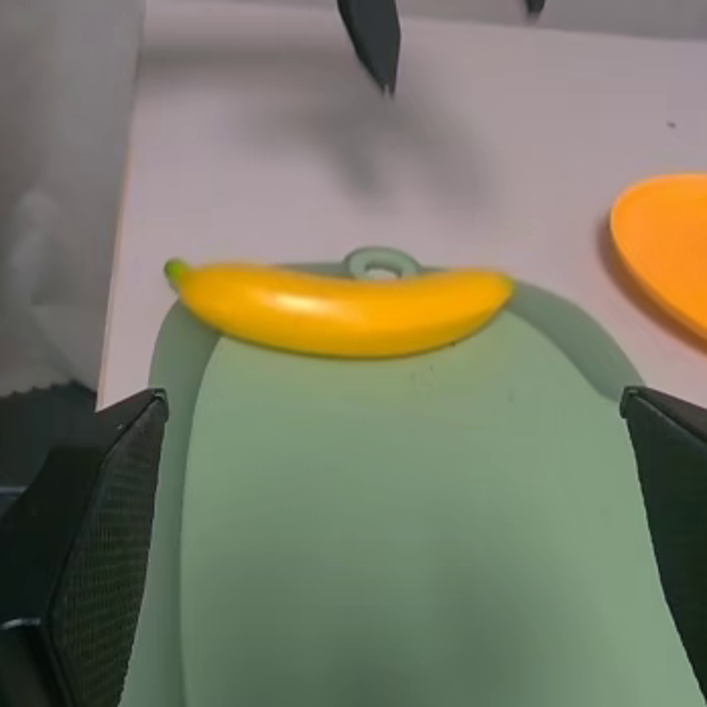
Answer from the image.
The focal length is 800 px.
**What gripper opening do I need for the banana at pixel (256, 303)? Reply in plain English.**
About 3.4 cm.

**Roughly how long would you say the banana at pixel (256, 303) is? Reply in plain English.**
Around 13.3 cm long.

